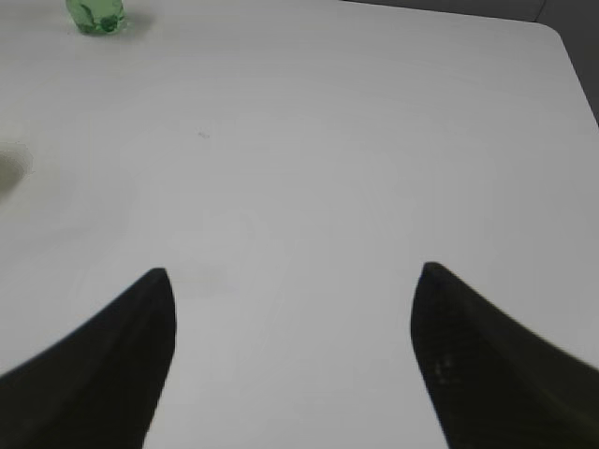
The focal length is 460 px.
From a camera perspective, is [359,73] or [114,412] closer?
[114,412]

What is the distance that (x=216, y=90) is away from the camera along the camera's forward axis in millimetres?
494

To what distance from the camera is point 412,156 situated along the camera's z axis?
446 mm

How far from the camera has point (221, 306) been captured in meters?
0.341

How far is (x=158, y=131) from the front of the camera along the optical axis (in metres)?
0.451

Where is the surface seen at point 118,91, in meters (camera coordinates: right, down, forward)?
(-0.192, -0.122, 0.485)

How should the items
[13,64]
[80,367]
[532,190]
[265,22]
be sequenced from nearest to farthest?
[80,367] < [532,190] < [13,64] < [265,22]

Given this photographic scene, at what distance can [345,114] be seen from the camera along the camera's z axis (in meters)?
0.480

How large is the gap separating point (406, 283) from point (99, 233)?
249mm

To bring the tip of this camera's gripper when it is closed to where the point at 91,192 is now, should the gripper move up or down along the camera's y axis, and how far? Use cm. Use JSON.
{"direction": "up", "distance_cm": 3.9}

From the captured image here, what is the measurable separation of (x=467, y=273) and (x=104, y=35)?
18.91 inches

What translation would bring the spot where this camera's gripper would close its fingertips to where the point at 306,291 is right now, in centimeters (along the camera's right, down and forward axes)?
(0.5, 3.9, 23.0)

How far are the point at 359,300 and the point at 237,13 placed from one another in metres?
0.419

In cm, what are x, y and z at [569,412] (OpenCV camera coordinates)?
(3.5, 2.7, 6.1)

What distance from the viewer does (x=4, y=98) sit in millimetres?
470

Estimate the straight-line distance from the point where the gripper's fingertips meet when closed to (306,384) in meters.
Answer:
0.210

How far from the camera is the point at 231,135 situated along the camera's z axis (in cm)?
45.2

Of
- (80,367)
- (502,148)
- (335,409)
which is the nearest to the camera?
(80,367)

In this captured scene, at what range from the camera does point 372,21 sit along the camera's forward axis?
1.945 feet

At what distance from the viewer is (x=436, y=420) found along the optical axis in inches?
11.78

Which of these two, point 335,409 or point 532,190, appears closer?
point 335,409

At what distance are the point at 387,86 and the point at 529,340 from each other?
0.460 meters

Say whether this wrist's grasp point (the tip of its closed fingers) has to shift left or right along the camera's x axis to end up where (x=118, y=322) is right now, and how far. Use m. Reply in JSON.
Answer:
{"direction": "left", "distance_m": 0.034}

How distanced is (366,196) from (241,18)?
0.317 metres

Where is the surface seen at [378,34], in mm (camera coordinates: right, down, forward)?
(96, -216, 575)

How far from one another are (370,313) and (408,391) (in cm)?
5.9

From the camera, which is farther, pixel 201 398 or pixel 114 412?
pixel 201 398
